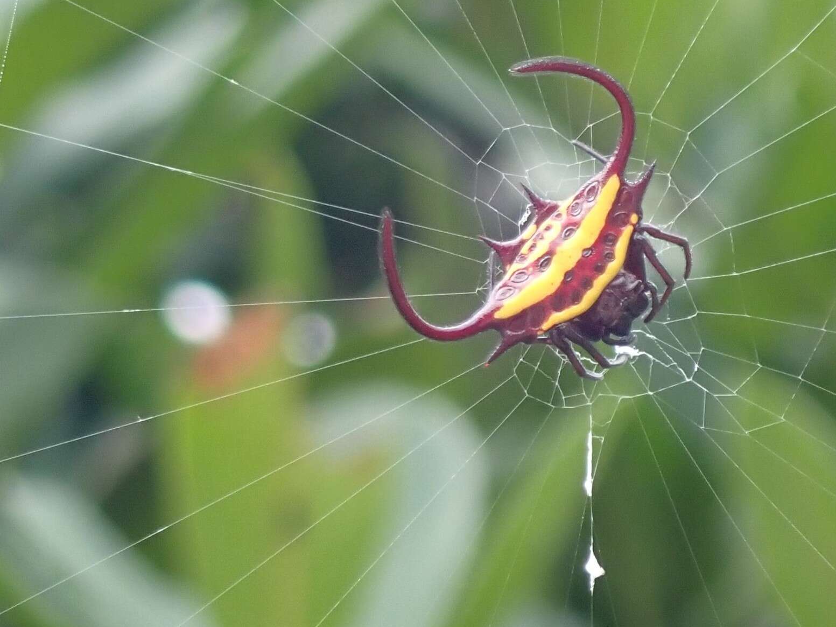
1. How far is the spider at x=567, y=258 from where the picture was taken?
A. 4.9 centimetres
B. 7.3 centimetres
B
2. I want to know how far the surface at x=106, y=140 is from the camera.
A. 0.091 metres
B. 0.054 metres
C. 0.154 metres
A
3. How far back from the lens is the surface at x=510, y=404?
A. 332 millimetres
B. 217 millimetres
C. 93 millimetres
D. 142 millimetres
C
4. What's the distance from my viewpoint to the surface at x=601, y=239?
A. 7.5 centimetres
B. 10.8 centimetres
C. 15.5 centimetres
A
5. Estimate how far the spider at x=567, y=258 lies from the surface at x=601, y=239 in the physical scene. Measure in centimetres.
0.2 centimetres
